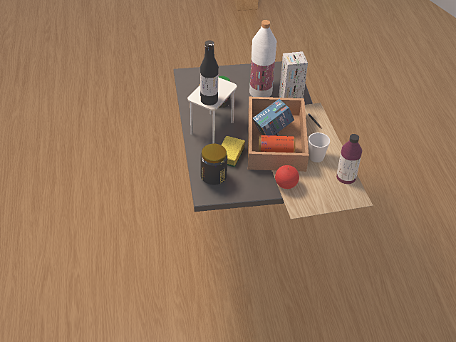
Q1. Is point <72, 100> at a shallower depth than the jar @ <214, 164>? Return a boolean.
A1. false

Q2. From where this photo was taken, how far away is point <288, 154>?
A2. Roughly 2.29 meters.

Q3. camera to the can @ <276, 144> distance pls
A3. It's about 2.35 meters away.

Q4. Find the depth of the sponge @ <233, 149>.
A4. 2.37 meters.

